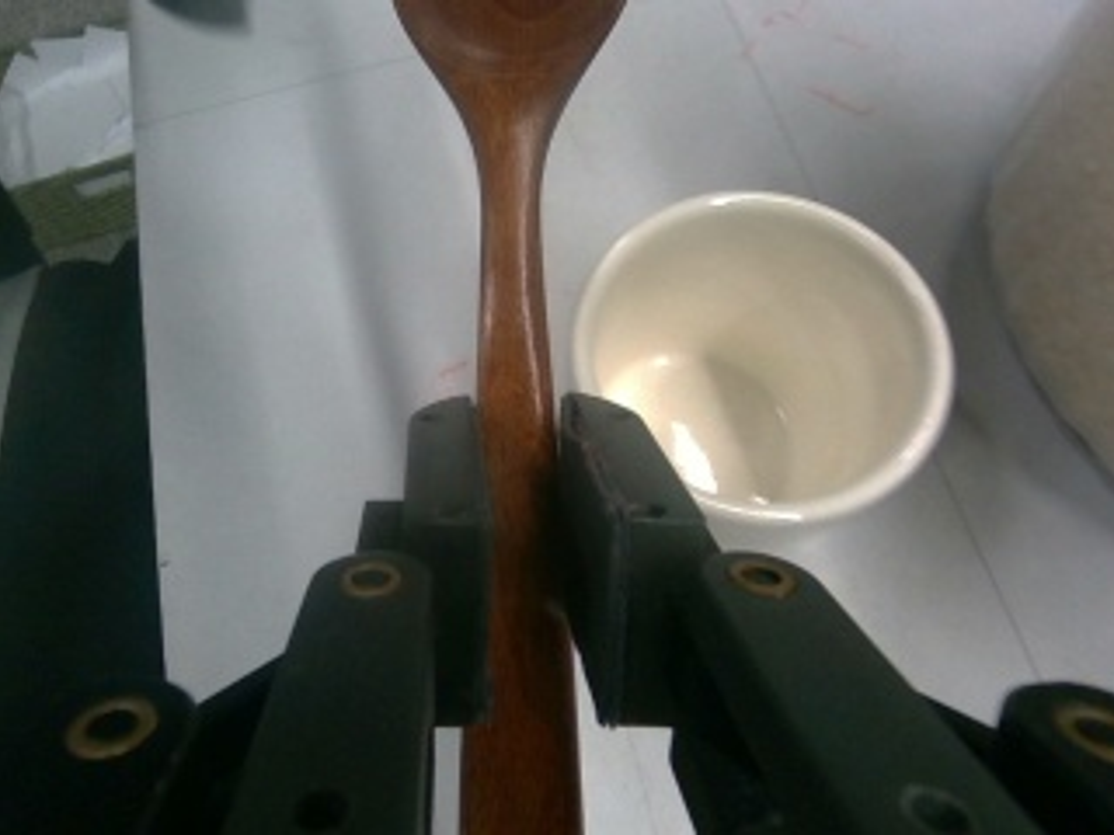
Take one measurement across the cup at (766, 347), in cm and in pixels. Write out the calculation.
True size ≈ 6.2 cm
Opposite edges: (639, 224), (901, 479)
Apparent size = √((901 − 639)² + (479 − 224)²) = 366 px
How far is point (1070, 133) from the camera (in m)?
0.153
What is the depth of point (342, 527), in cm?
19.9
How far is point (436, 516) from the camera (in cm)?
7.5
